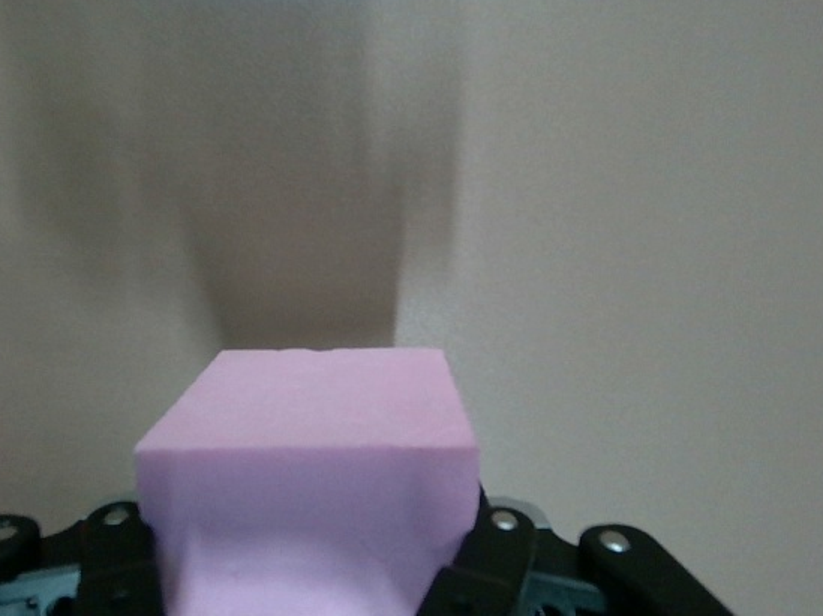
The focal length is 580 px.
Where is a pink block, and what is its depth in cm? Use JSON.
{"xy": [308, 480], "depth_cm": 10.9}
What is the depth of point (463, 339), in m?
0.218
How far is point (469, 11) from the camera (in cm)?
19.0
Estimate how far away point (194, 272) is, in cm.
20.5
